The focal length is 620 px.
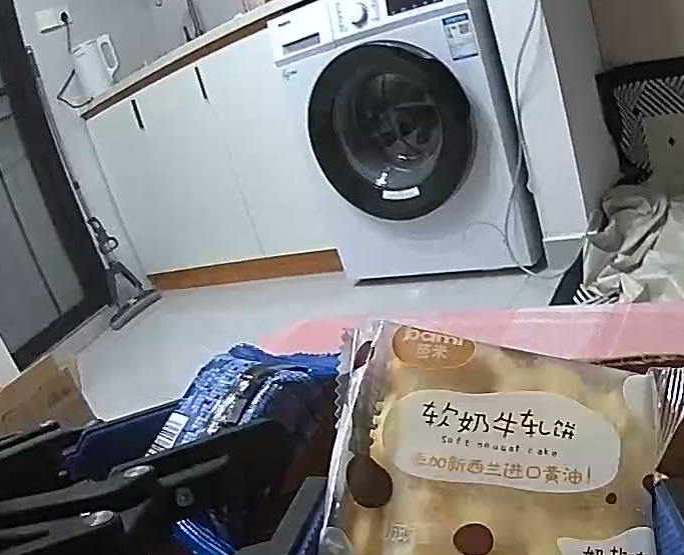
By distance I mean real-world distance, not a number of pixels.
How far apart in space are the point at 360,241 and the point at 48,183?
1.673 m

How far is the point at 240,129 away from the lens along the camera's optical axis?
7.458ft

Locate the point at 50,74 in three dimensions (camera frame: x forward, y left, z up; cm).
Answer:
(263.9, 146.2, 98.7)

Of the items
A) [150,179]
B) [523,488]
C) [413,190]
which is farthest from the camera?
[150,179]

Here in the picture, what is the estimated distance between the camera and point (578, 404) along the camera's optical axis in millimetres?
113

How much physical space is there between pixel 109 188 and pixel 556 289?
87.36 inches

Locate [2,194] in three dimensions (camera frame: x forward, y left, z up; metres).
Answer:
(2.561, 1.624, 0.416)

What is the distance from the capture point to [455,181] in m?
1.805

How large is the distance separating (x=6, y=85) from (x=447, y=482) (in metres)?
3.119

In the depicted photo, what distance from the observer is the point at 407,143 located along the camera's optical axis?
6.256 ft

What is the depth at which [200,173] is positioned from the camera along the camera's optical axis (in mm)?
2506

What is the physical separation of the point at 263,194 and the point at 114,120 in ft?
3.065

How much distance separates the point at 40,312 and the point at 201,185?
1025 millimetres

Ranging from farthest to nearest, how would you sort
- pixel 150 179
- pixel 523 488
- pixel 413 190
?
pixel 150 179 > pixel 413 190 > pixel 523 488

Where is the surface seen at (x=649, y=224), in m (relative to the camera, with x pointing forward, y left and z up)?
(1.747, -0.951, 0.183)

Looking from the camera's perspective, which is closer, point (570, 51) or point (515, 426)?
point (515, 426)

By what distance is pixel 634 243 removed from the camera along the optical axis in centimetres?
170.8

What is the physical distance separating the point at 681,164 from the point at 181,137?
6.390ft

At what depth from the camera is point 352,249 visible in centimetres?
218.3

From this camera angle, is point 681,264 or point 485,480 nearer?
point 485,480

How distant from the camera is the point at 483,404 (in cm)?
11.4

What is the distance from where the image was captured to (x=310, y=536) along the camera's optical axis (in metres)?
0.098
